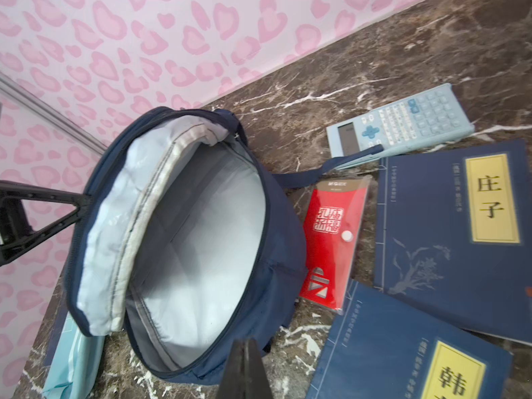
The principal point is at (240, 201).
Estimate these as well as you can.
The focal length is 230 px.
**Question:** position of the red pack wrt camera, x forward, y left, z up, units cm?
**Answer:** 32.8, -13.8, 0.0

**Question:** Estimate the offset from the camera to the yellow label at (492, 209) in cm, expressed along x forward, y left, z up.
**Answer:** 23.7, -26.3, -0.6

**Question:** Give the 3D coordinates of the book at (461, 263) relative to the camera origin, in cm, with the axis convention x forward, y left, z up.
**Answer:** 23.3, -22.6, -5.8

